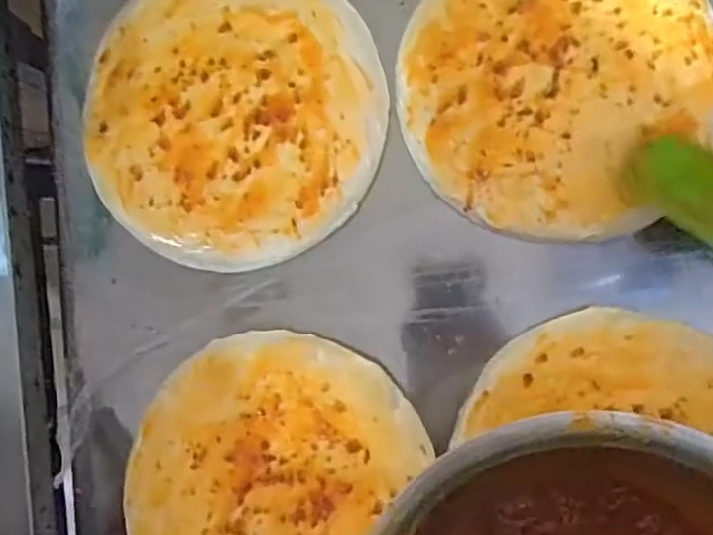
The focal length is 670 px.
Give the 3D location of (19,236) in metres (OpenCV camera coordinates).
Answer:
(-0.224, -0.021, 0.444)

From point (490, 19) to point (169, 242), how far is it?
25.1 centimetres

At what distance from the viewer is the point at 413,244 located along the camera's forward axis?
81.9 cm

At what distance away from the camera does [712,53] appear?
399 mm

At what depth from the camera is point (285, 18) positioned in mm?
429

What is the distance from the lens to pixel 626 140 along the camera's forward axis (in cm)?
40.8

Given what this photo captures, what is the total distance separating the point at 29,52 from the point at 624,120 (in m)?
0.423

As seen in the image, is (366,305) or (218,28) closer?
(218,28)

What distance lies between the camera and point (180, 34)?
0.437m

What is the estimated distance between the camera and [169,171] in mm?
437

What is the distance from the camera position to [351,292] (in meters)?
0.799

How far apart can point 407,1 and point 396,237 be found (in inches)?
15.75

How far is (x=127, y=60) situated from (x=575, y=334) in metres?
0.338

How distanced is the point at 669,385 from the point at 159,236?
33.1 cm

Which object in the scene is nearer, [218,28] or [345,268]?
[218,28]

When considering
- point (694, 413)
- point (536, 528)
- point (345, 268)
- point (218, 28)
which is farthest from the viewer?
point (345, 268)

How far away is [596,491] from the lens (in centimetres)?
29.4

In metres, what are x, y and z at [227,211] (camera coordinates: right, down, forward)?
(-0.084, -0.036, 0.433)

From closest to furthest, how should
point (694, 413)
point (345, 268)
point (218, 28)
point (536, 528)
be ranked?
point (536, 528)
point (694, 413)
point (218, 28)
point (345, 268)

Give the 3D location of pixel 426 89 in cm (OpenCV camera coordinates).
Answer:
(4.5, -11.4, 42.5)

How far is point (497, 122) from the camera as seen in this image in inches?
16.36

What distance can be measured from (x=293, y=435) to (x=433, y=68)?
9.86 inches
